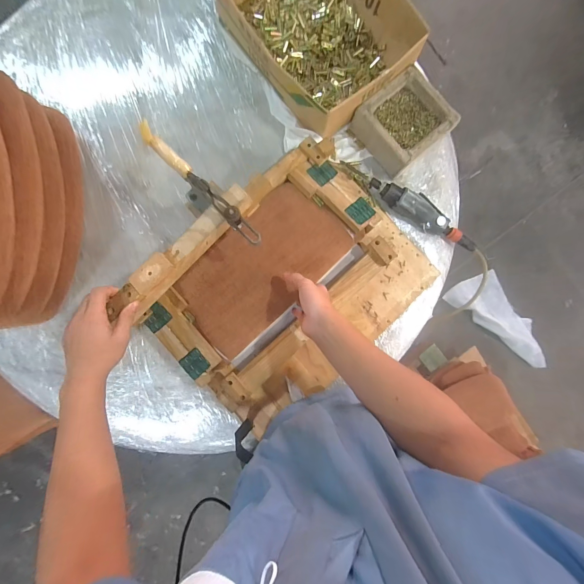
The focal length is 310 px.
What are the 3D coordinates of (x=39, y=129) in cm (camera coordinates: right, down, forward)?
(-46.4, -29.8, 57.0)

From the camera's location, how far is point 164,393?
25.81 inches

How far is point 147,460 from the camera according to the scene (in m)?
1.327

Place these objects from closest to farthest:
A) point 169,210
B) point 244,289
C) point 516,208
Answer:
point 244,289 < point 169,210 < point 516,208

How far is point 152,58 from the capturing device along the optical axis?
28.06 inches

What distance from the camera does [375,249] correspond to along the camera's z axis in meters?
0.648

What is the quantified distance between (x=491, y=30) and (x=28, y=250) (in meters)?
2.356

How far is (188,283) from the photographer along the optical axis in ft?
2.003

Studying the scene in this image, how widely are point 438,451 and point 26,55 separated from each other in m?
1.088

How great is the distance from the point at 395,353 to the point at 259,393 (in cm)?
31.6

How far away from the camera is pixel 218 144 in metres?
0.709

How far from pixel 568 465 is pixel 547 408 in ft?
5.587

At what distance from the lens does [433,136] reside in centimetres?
67.2

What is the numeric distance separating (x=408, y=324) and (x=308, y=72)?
24.25 inches

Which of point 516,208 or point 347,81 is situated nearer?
point 347,81

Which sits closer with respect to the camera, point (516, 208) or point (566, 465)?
point (566, 465)

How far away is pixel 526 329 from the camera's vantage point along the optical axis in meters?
1.498

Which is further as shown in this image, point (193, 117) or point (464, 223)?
point (464, 223)

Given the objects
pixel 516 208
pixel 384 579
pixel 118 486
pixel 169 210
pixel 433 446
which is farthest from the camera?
pixel 516 208

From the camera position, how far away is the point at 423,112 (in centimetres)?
70.4

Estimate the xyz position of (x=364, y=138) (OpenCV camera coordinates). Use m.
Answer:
(0.164, -0.348, 0.703)

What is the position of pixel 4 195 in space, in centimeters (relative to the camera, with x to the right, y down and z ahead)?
(-44.9, -15.1, 48.4)

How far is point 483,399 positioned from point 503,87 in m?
1.606
